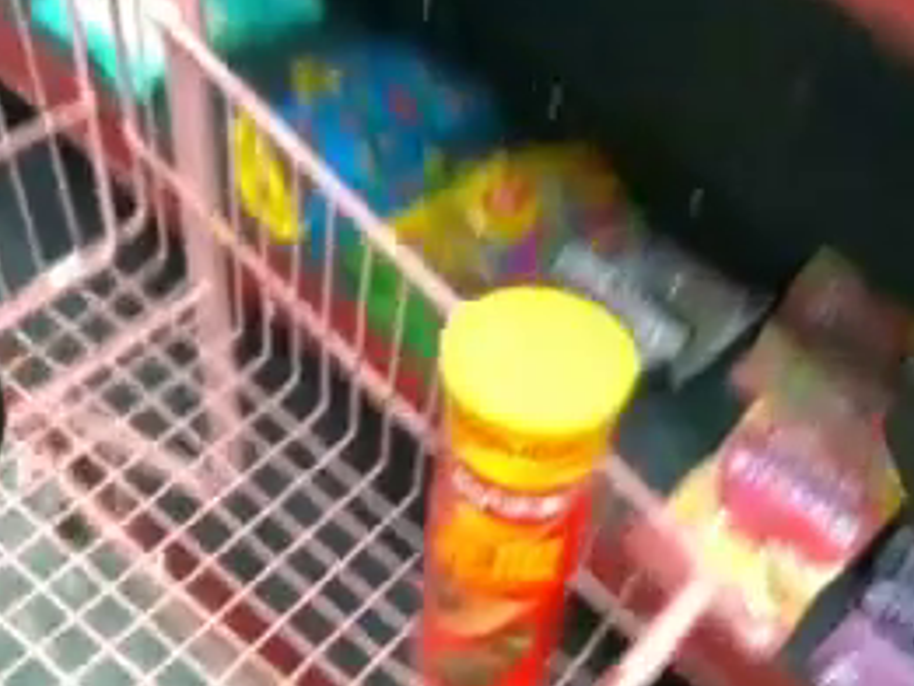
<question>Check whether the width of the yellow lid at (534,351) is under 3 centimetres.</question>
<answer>no</answer>
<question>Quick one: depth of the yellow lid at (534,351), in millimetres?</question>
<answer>414 millimetres</answer>
